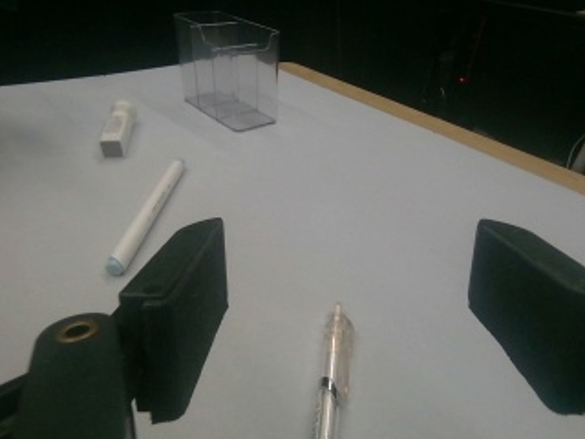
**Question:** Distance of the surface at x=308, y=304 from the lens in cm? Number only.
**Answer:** 24.8

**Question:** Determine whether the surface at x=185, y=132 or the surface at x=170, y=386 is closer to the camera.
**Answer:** surface at x=170, y=386

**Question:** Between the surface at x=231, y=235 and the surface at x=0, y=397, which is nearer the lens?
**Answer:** surface at x=0, y=397

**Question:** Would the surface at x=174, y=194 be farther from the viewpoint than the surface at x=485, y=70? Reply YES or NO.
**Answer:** NO

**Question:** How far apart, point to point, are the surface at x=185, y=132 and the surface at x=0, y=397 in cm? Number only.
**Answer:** 41.3

